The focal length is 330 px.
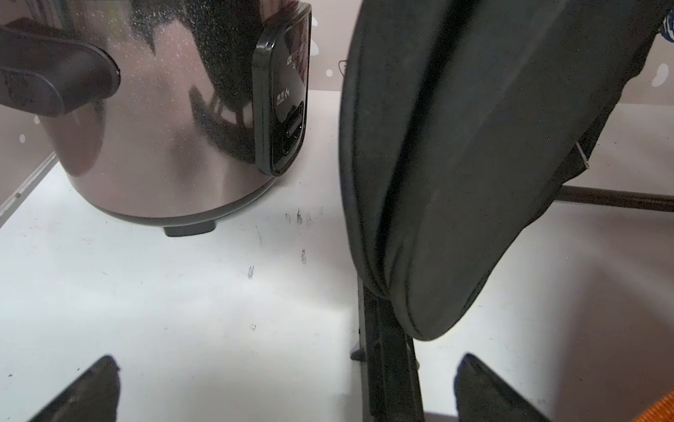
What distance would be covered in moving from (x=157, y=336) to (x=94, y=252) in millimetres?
87

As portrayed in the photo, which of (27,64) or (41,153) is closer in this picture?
(27,64)

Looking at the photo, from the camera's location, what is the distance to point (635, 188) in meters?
0.355

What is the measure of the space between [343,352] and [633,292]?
8.18 inches

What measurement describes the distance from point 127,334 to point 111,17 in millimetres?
166

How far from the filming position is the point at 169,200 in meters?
0.203

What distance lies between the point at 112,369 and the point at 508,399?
0.322 feet

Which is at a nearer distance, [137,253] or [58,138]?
[58,138]

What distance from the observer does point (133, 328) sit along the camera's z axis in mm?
196

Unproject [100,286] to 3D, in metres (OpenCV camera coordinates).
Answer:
(-0.161, 0.048, 0.210)

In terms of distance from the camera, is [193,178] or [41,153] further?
[41,153]

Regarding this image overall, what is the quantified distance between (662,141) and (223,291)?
1.601ft

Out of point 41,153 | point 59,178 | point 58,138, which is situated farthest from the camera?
point 41,153

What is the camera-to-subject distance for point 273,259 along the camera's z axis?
9.65 inches

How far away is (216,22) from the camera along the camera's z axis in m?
0.149

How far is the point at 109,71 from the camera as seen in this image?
138mm

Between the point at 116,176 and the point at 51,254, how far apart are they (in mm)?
96

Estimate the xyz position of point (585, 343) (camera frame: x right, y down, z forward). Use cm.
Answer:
(14.7, 7.3, 23.8)

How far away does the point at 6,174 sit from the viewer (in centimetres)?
29.6

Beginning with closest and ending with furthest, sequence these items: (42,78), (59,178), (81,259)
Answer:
(42,78)
(81,259)
(59,178)

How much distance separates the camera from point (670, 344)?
0.247 metres

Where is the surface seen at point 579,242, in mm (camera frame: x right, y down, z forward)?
(184, 20, 296)

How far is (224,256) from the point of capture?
0.789 ft
